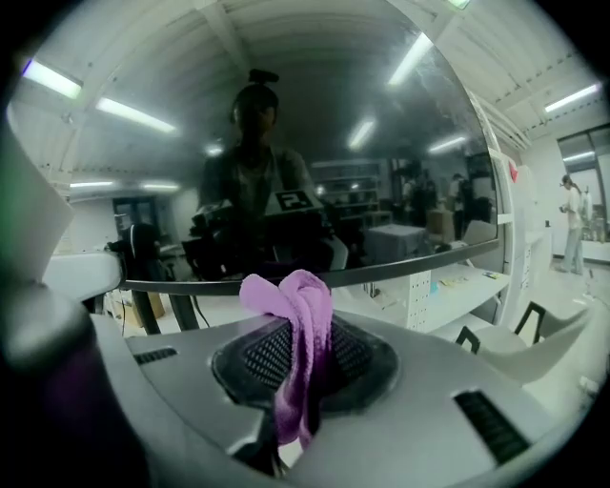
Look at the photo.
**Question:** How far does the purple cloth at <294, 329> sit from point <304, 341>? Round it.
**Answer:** Looks like 0.01 m.

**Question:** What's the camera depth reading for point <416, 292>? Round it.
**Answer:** About 0.45 m.

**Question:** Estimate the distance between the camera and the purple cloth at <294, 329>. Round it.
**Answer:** It's about 0.08 m away.

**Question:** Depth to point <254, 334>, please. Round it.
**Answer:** Around 0.07 m.

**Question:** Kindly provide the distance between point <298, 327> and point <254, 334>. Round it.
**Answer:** About 0.03 m apart.

